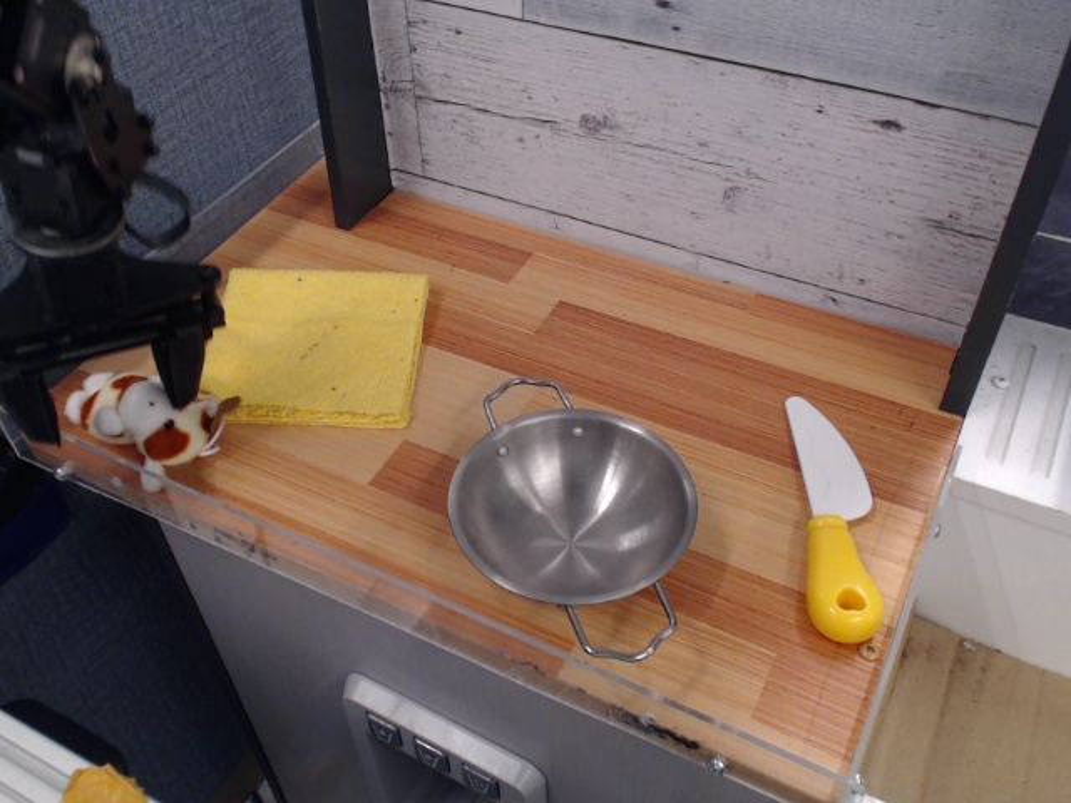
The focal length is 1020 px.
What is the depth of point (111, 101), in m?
0.330
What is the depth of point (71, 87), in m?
0.305
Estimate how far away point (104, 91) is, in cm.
32.3
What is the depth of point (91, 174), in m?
0.344
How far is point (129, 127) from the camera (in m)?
0.348
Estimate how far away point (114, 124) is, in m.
0.339
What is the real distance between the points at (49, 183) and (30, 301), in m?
0.070
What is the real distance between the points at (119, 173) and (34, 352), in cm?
9.3
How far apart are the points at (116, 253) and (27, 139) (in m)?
0.053
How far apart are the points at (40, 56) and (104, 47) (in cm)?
3.0
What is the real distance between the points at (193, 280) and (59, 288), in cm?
5.3
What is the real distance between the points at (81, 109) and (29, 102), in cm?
1.4
